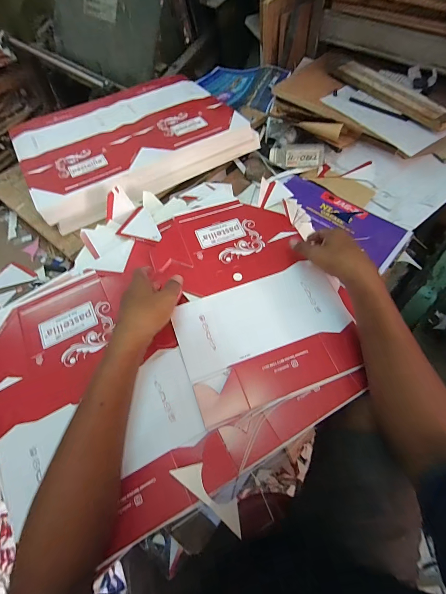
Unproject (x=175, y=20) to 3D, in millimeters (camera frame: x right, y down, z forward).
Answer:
(-169, -980, 1040)

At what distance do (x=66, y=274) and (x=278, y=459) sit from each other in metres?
0.94

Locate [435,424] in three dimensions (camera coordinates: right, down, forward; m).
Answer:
(0.258, 0.155, 0.356)

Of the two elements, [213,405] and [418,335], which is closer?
[213,405]

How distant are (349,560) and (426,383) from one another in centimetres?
36.0

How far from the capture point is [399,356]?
38.1 cm

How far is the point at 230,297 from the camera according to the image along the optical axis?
480 millimetres

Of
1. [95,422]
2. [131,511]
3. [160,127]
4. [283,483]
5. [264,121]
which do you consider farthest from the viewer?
[283,483]

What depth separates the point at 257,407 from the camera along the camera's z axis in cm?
41.0

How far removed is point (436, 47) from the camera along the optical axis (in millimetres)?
755

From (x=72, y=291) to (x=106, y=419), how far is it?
26.6 centimetres

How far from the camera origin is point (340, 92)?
0.83 m

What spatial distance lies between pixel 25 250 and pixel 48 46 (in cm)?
130.7

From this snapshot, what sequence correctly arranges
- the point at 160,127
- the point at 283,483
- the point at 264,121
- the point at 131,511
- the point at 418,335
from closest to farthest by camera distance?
the point at 131,511 < the point at 418,335 < the point at 160,127 < the point at 264,121 < the point at 283,483

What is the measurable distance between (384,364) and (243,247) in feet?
0.96

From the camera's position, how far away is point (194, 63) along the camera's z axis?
3.763ft

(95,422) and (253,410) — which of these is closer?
(95,422)

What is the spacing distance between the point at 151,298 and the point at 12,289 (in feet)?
1.61

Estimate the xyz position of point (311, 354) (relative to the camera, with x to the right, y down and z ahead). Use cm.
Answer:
(13.2, 8.6, 44.1)

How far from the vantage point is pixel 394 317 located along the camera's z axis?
39.0 cm

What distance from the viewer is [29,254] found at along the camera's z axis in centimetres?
72.5

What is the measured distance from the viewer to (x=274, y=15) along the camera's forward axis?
2.765ft

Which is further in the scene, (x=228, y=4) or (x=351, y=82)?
(x=228, y=4)
